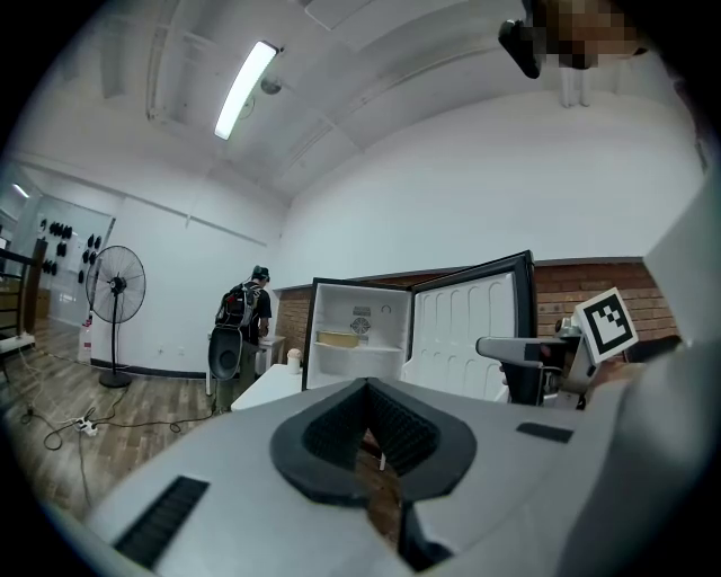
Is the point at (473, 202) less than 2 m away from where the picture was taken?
Yes.
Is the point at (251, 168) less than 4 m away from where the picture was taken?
Yes.
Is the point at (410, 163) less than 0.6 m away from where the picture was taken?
No.
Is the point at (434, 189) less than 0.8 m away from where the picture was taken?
No.
